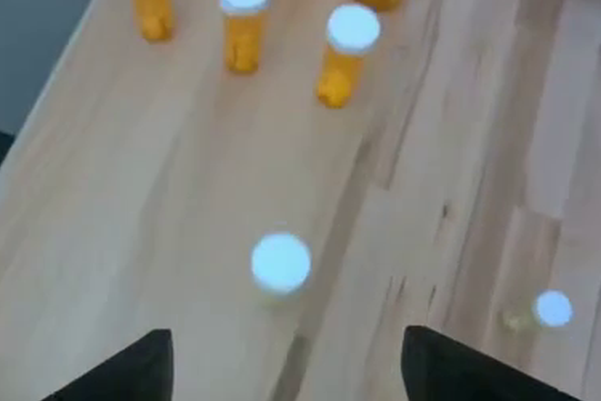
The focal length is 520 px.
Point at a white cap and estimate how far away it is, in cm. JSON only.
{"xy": [354, 26], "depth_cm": 26.5}
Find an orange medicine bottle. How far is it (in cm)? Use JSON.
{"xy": [151, 31], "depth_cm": 32.4}
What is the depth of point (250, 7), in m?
0.27
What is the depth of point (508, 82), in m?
0.50
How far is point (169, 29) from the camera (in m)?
0.33
